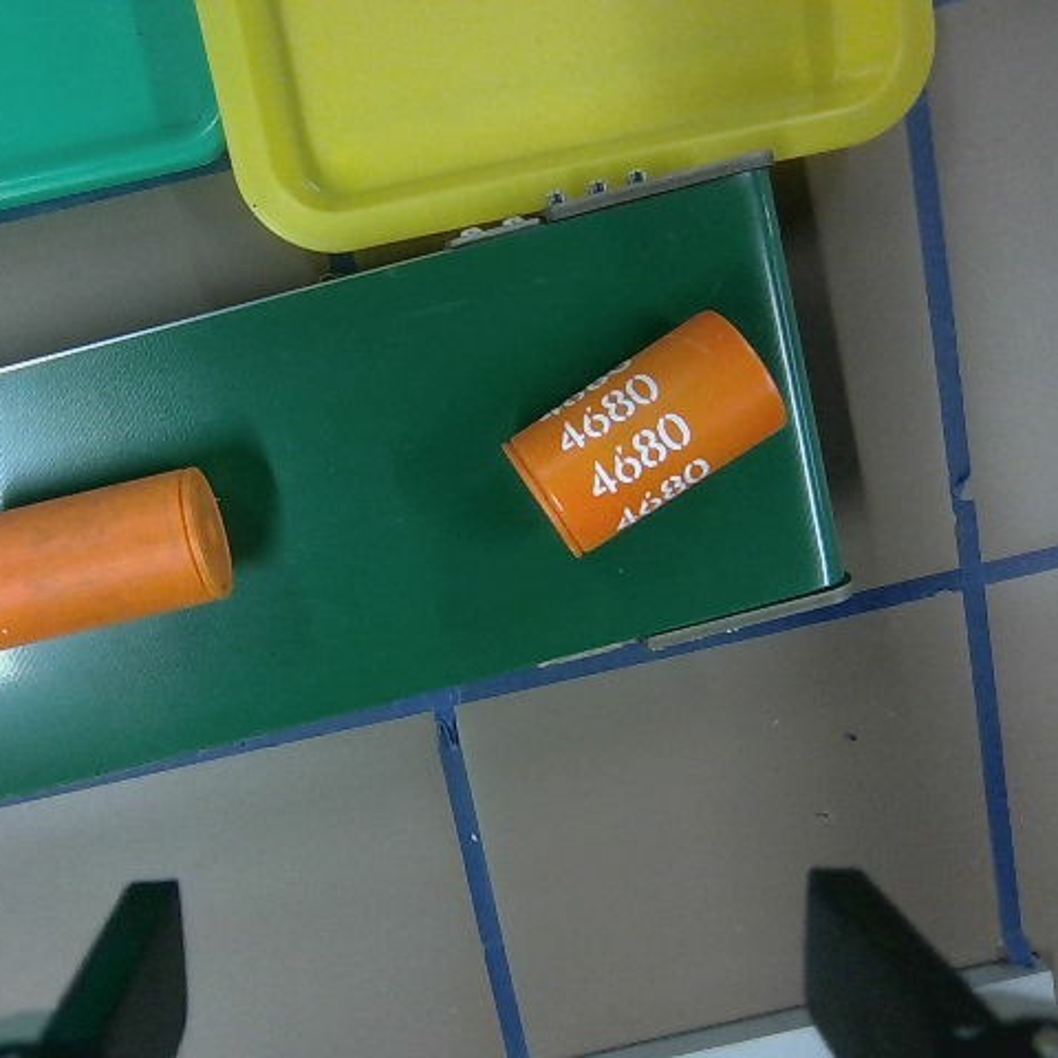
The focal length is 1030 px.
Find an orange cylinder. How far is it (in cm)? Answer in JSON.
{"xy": [135, 549], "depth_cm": 33.7}
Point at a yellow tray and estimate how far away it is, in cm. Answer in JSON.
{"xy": [386, 120], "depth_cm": 40.5}
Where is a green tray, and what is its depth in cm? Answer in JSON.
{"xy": [347, 408], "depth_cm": 35.9}
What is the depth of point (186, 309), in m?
0.419
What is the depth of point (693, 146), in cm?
38.5
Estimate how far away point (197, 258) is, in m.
0.415
